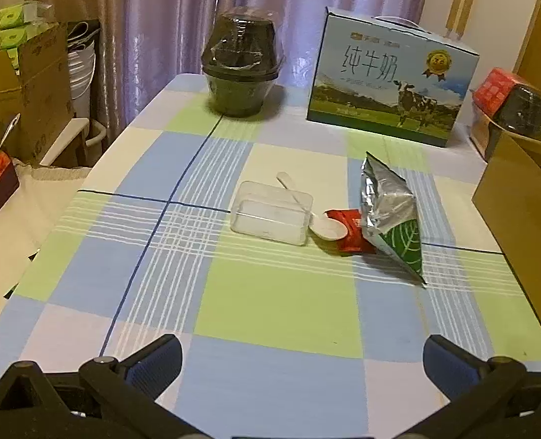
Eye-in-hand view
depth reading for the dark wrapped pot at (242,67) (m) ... 0.546
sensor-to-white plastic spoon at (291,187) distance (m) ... 0.483
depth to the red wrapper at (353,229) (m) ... 0.405
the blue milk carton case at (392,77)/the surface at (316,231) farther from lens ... blue milk carton case at (392,77)
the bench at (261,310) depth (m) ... 0.329
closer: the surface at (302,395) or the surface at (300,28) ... surface at (302,395)
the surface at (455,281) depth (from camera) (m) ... 0.383
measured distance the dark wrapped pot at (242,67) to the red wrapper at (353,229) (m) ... 0.318
